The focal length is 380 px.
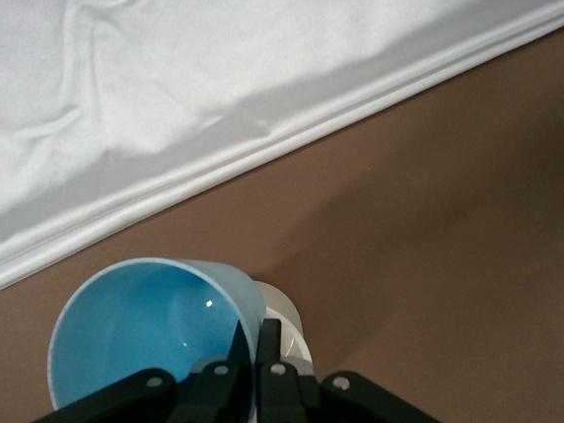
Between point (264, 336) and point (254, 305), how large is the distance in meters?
0.017

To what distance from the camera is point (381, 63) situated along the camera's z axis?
0.307m

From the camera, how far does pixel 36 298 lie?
1.055 ft

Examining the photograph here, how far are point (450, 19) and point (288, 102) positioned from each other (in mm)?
148

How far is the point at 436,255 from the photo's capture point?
0.313 m

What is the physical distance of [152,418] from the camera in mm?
107

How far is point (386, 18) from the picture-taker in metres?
0.307

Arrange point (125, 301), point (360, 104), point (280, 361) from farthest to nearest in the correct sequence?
point (360, 104), point (125, 301), point (280, 361)

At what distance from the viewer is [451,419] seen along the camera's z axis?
1.039ft

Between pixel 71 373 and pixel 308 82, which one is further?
pixel 308 82

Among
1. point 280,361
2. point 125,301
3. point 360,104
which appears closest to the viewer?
point 280,361

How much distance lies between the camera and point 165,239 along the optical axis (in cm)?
31.8

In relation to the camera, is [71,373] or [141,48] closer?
[71,373]

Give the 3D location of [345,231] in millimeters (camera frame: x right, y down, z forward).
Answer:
(52, 16, 314)

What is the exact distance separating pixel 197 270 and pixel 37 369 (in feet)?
0.933

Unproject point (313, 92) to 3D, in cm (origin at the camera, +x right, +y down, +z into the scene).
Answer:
(2.5, -9.7, 30.8)

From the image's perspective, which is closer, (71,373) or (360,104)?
(71,373)

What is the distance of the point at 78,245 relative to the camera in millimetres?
313

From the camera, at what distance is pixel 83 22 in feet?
1.028

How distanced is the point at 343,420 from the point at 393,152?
24.4cm

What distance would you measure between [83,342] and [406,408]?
0.395 feet

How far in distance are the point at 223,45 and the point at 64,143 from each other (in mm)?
155

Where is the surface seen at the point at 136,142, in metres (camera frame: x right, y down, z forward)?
(-0.120, -0.057, 0.313)
